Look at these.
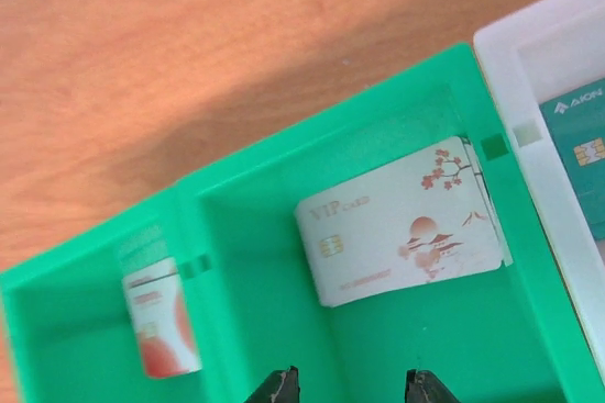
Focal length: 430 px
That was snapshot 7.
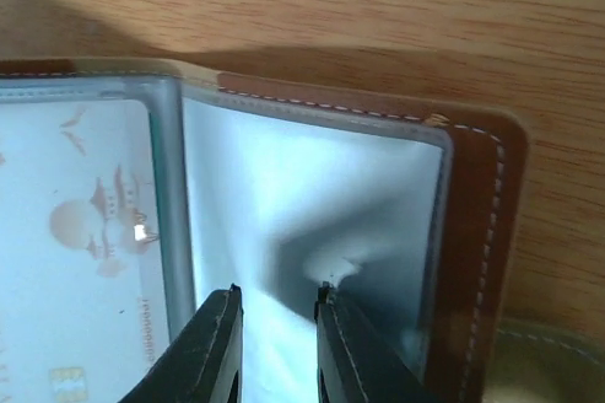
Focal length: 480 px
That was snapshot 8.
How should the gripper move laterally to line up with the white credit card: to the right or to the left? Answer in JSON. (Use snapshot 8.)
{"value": "left"}
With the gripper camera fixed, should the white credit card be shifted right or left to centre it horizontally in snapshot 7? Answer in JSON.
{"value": "left"}
